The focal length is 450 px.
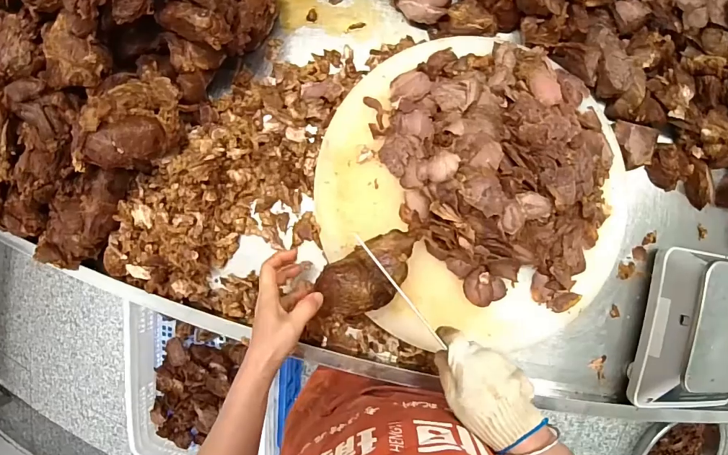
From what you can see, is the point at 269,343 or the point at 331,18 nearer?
the point at 269,343

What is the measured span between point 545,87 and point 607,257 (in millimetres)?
251

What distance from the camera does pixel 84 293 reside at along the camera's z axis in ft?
4.944

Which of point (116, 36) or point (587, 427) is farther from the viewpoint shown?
point (587, 427)

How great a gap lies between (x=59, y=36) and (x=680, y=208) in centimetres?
95.3

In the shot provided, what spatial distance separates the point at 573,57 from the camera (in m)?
0.539

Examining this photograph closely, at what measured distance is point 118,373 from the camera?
60.02 inches

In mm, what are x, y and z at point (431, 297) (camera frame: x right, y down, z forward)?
(89, 93, 582)

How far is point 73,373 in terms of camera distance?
1545 millimetres

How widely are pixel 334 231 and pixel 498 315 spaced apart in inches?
9.59

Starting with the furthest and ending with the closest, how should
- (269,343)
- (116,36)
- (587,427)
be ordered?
(587,427)
(116,36)
(269,343)

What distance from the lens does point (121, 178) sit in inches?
22.49

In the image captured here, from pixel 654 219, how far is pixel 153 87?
0.747 metres

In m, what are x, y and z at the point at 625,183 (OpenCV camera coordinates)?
(0.379, -0.059, 0.565)

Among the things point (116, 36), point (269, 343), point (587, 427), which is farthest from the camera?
point (587, 427)

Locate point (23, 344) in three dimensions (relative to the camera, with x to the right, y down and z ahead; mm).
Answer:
(-1561, 567, 1556)

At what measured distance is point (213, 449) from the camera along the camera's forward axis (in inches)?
15.71

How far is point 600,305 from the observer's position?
592mm

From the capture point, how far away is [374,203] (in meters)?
0.579

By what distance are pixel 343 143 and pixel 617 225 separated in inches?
15.91

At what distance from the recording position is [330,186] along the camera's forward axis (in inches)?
23.10

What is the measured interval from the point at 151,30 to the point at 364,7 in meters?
0.319
